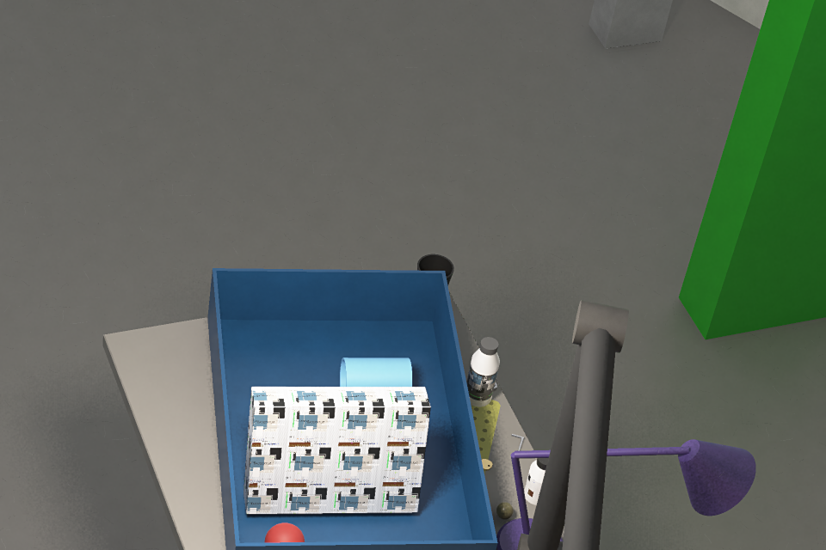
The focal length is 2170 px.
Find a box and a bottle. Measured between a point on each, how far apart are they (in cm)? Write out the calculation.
Box: at (335, 449), depth: about 337.3 cm
Bottle: at (483, 372), depth: about 361.2 cm
Offset in the image plane: about 26.1 cm
Depth offset = 361.2 - 337.3 = 23.9 cm
Straight-line distance = sqrt(offset in the image plane^2 + depth offset^2) = sqrt(26.1^2 + 23.9^2) = 35.4 cm
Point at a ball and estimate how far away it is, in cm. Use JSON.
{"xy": [504, 510], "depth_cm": 347.6}
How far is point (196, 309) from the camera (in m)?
4.820
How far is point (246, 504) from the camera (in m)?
3.411
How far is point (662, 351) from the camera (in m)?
4.922
